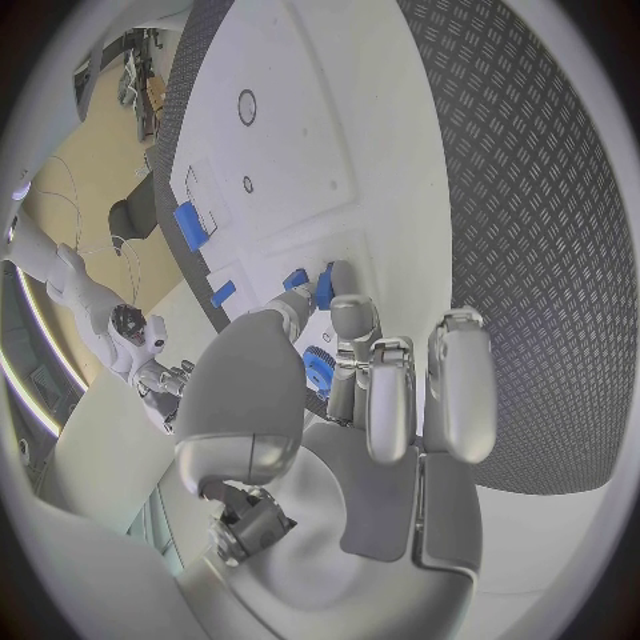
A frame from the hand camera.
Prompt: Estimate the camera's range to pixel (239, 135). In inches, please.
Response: 4.1 in from the camera.

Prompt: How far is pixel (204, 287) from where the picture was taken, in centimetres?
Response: Roughly 41.1 cm.

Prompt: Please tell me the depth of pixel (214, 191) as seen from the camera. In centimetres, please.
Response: About 15.6 cm from the camera.

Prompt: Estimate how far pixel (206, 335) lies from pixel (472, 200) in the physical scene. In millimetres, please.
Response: My estimate is 1685 mm.

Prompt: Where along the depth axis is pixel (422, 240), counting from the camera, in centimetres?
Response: It's 8.7 cm away.

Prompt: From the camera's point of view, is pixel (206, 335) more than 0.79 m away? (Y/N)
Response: Y

